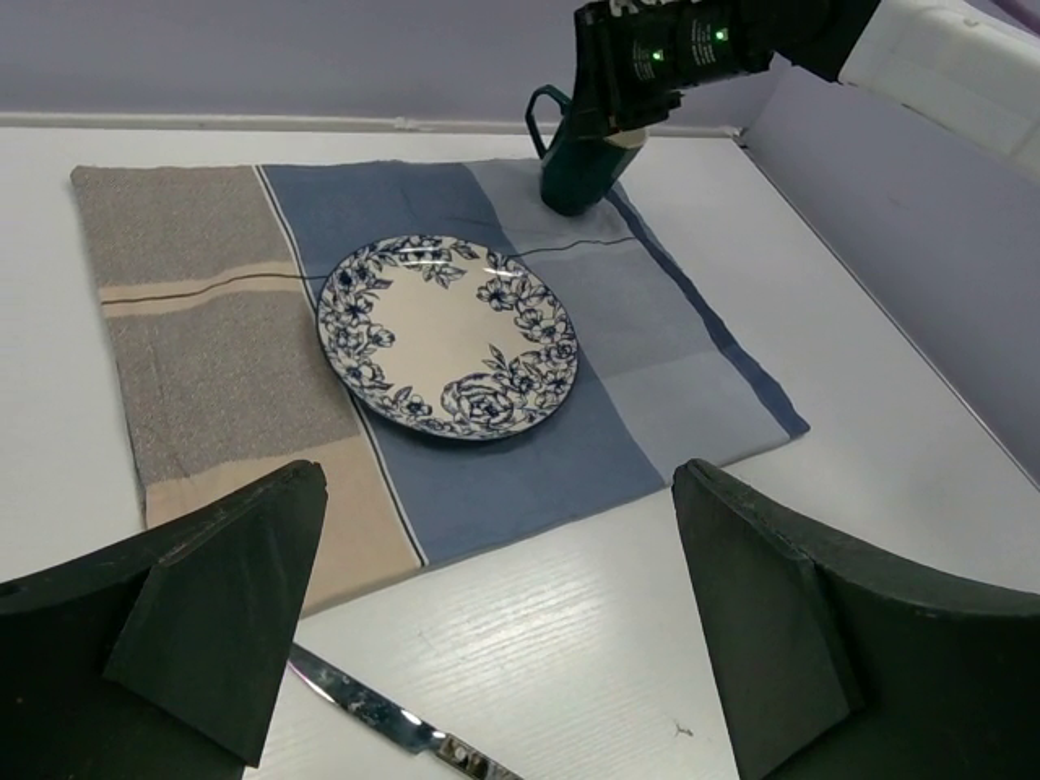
- Along the viewing direction, how far away is the plate, in centimetres?
- Estimated at 52.7 cm.
- Along the viewing direction, how far away is the mottled dark handle near (457, 754), in centimetres?
- Estimated at 35.6 cm.
- Along the viewing direction, how far away is the knife, in centimetres?
- Estimated at 35.9 cm.
- Tell me if the plate is wider than 9 cm. Reply YES or NO.
- YES
- How far is it from the plate near (457, 345) over to the mottled dark handle near (457, 754), in centimetres?
- 30.0 cm or so.
